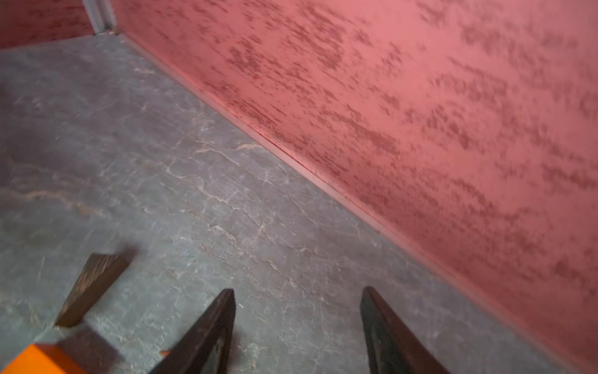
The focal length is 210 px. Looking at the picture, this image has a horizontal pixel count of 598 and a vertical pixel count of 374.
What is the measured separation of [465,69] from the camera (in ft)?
0.684

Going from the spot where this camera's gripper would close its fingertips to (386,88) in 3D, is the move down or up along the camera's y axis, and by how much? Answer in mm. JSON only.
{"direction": "up", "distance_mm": 159}

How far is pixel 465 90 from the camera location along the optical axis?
0.218 meters

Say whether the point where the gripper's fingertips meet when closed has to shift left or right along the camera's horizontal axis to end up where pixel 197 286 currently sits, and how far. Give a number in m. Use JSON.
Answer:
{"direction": "left", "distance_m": 0.117}

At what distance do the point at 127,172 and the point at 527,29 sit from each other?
0.471 metres

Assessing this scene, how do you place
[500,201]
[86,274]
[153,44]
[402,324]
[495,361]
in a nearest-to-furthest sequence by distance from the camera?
[402,324]
[86,274]
[500,201]
[495,361]
[153,44]

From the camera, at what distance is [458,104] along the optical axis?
0.228 meters

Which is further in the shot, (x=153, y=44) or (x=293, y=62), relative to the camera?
(x=153, y=44)

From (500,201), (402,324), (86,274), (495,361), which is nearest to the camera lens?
(402,324)

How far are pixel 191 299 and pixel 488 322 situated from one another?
0.432 metres

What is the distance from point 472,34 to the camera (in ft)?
0.635

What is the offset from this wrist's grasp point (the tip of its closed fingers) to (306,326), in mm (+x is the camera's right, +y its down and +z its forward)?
(13, 113, 161)

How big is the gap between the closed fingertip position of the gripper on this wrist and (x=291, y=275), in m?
0.201

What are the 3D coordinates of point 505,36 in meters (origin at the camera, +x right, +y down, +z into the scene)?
(0.185, -0.120, 0.184)

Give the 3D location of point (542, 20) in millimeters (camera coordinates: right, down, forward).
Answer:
(200, -123, 169)

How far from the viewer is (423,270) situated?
34.3 centimetres

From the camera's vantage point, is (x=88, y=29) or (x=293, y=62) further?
(x=88, y=29)

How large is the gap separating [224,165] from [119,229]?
160 mm

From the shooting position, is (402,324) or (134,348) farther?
(134,348)

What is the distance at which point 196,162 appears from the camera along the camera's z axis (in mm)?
346

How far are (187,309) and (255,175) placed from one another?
0.199m

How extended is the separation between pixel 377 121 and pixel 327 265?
0.662 feet

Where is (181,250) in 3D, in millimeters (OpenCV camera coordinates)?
(-145, 80, 267)

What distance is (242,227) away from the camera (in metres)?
0.304

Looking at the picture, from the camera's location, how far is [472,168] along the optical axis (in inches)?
10.07

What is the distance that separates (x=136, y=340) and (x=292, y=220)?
21.9cm

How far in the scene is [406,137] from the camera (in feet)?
0.909
